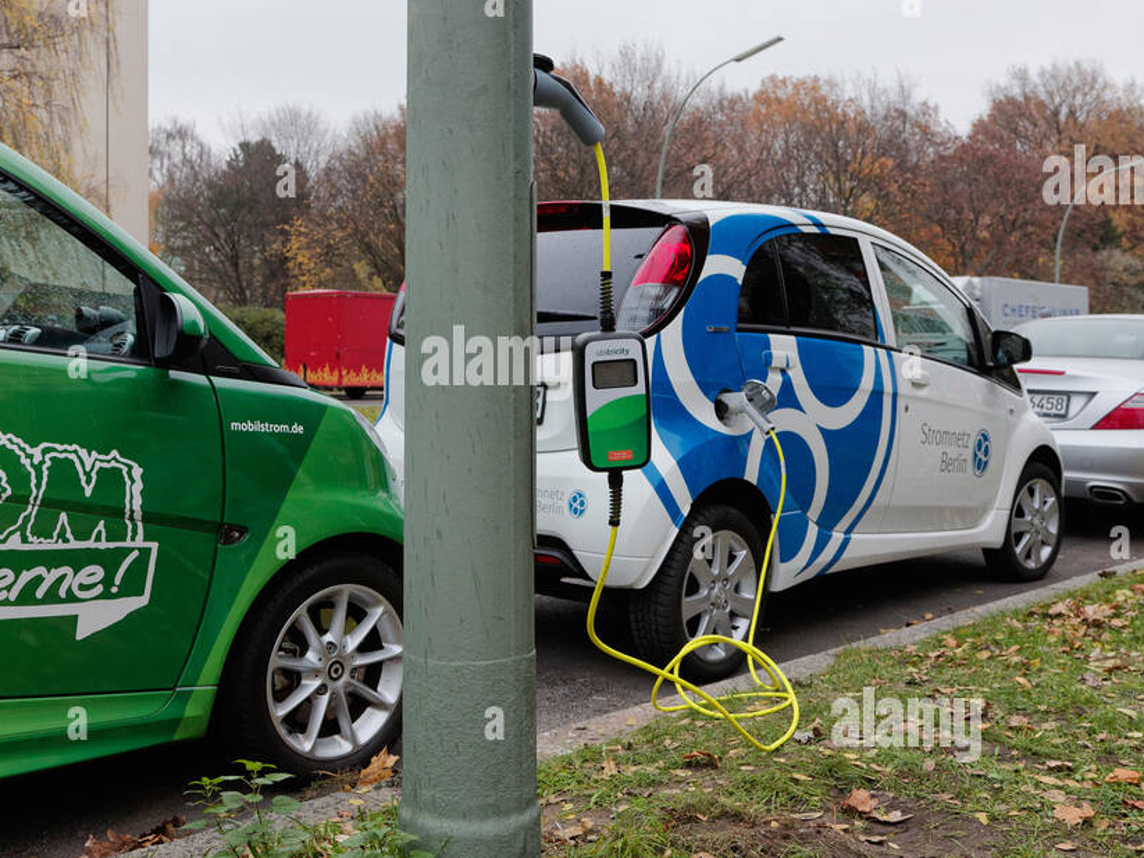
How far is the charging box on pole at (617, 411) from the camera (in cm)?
321.1
